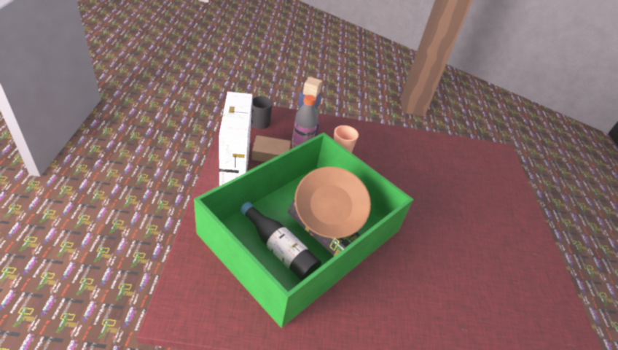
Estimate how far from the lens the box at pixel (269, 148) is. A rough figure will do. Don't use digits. One thousand one hundred sixty-five millimetres.
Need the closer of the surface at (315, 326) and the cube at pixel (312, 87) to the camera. The surface at (315, 326).
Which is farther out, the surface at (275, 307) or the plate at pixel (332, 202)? The plate at pixel (332, 202).
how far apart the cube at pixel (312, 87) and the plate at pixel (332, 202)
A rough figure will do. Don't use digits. Three hundred sixty-four millimetres.
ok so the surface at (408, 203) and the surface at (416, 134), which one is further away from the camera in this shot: The surface at (416, 134).
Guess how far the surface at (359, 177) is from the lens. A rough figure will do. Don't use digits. One thousand seventy-three millimetres.
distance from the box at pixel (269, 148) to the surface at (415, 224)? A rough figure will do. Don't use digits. Four hundred forty-eight millimetres.
